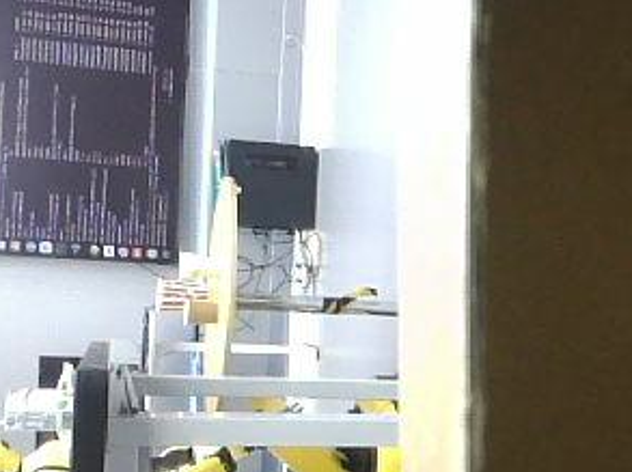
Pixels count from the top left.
Question: From the camera, how far is point (x=126, y=210) in feet? Digits only.
Answer: 19

Question: How much larger is the depth of point (x=283, y=89) than that of point (x=227, y=434) in feet? Digits only.
Answer: 13

Question: So how far is point (x=227, y=434) from point (x=126, y=210) in feet? Digits only.
Answer: 13

Question: If I drew a straight line from point (x=354, y=434) to point (x=328, y=59), how long would it be in feet? Digits only.
Answer: 13

Question: Give the depth of point (x=328, y=59) relative to the camera. [feet] Digits only.
Answer: 18

